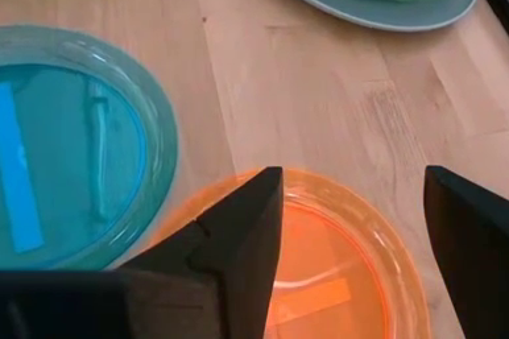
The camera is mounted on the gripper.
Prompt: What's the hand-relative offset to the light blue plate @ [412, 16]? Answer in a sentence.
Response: That's 7.6 centimeters to the right, 0.3 centimeters up and 27.2 centimeters forward.

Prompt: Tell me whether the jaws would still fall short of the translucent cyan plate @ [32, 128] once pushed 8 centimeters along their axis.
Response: yes

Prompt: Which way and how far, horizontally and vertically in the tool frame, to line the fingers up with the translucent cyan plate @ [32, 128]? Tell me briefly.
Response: It's 16.2 centimeters to the left and 3.5 centimeters down.

